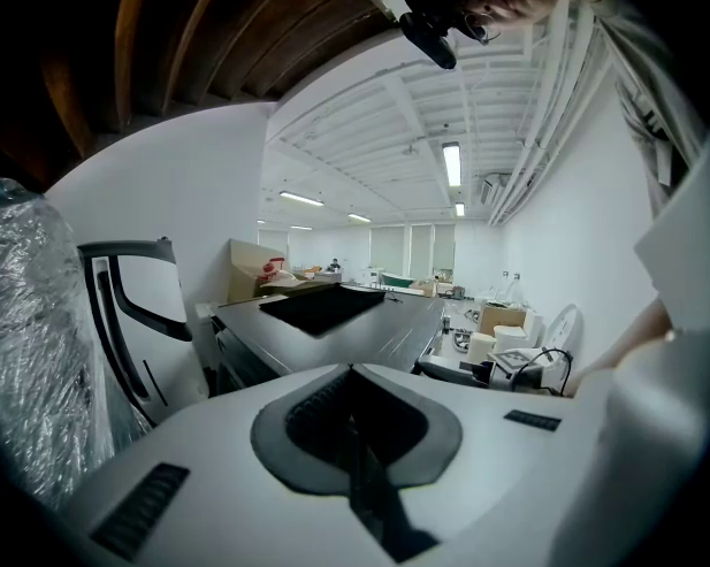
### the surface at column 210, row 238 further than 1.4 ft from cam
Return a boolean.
true

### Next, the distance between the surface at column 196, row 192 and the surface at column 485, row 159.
11.7 ft

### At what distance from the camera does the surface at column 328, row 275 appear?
17.2 ft

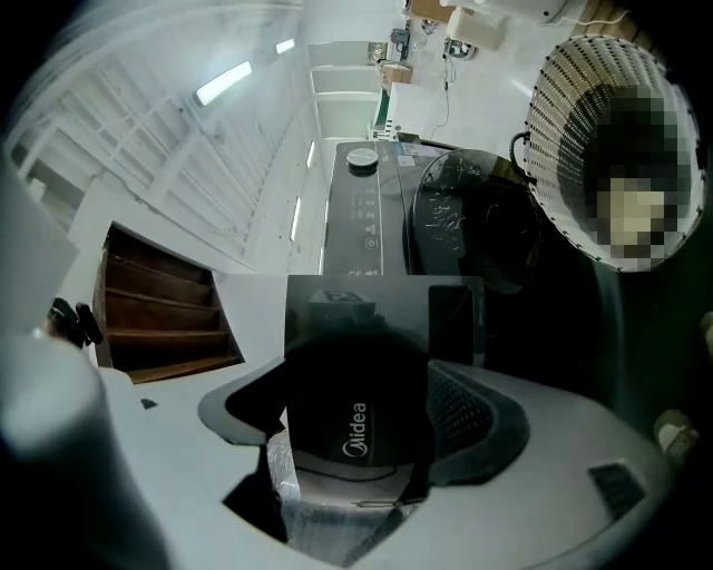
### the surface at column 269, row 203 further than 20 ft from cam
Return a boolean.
false

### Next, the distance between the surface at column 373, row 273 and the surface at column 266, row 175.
12.4 ft

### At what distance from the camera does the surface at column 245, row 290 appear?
5.5 ft

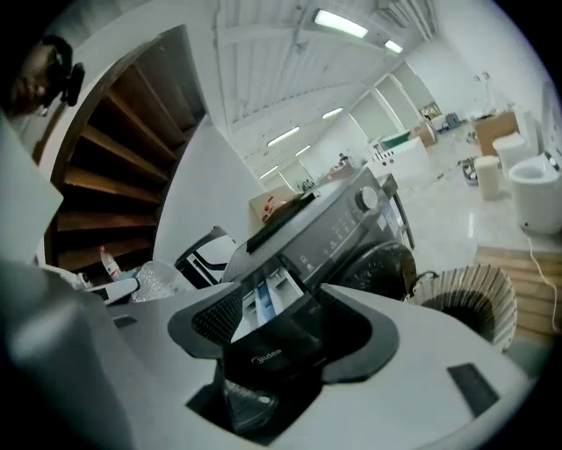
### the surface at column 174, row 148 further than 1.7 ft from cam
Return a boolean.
true

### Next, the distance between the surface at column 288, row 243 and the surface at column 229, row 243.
3.4 ft

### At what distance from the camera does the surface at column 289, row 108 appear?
8.8 ft

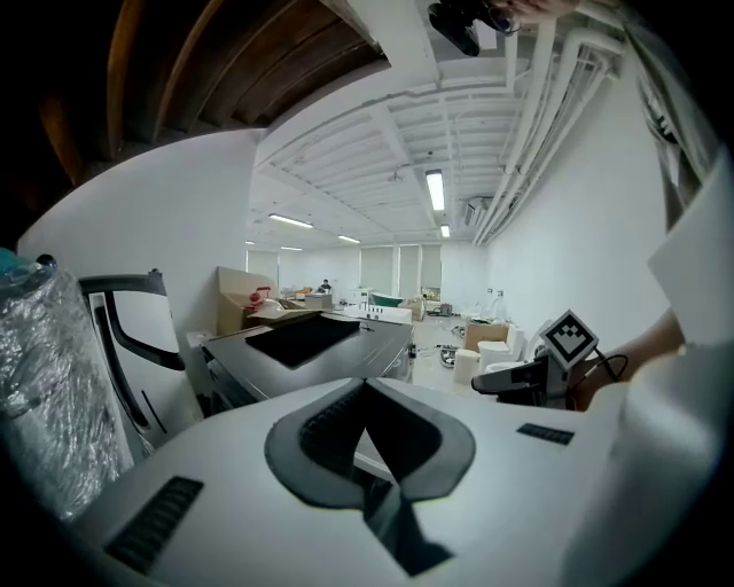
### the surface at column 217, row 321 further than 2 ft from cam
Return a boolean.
true

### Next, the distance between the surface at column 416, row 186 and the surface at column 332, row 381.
9.0 ft

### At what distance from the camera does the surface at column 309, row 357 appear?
1.4 ft

